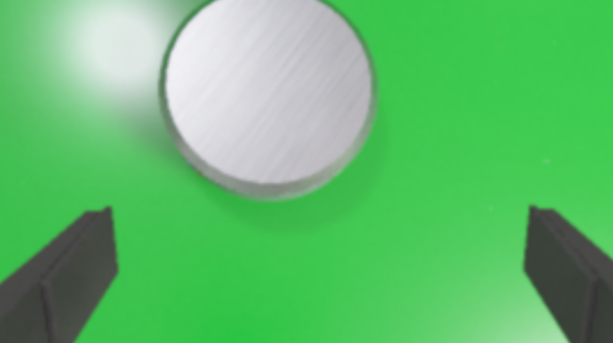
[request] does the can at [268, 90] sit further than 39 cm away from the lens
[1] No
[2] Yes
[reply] 1
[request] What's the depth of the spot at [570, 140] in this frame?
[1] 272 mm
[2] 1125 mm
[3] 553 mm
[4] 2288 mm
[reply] 1
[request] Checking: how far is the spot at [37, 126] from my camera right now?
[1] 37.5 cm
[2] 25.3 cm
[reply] 2
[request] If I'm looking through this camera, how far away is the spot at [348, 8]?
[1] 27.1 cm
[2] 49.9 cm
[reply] 1
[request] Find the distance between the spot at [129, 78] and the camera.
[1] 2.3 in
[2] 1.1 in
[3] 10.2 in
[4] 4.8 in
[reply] 3
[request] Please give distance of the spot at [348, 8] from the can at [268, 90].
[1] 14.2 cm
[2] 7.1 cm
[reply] 2
